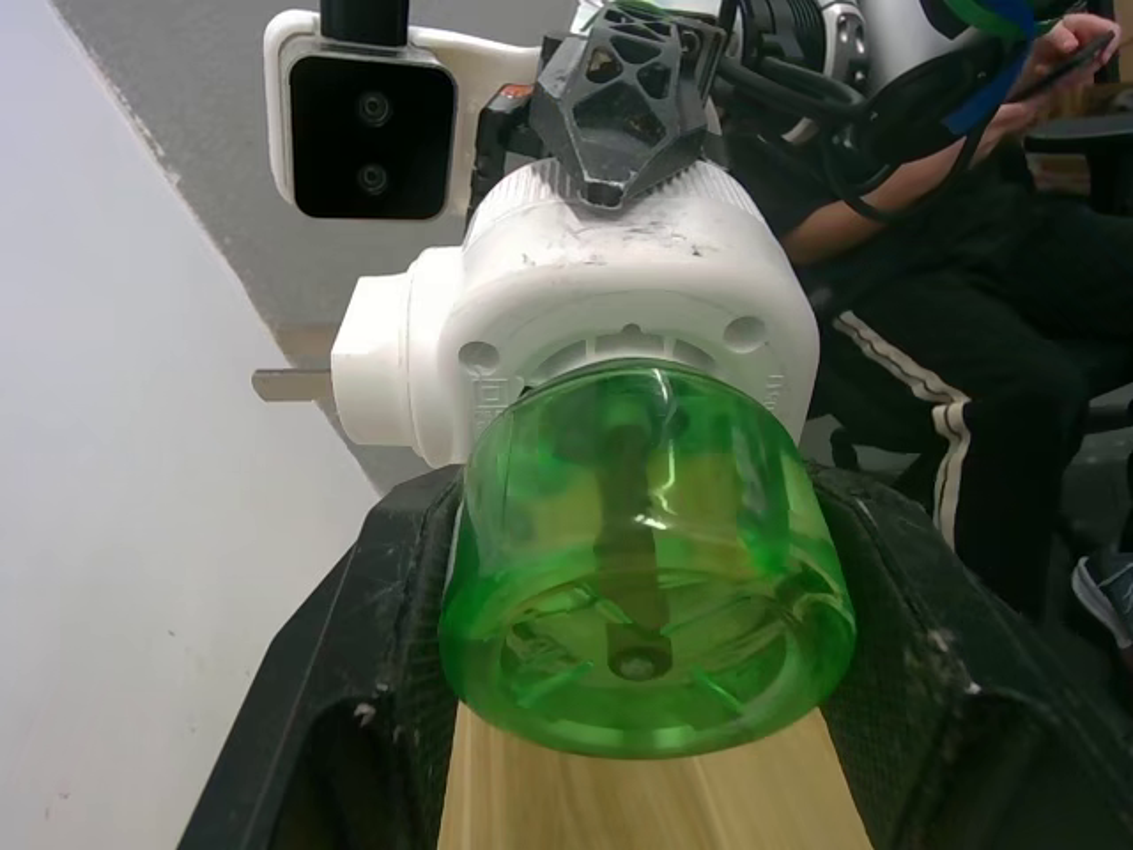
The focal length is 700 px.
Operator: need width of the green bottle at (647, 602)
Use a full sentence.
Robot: The green bottle at (647, 602) has a width of 1.5 inches.
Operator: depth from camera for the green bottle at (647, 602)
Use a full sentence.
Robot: In camera coordinates, the green bottle at (647, 602) has a depth of 2.6 inches.
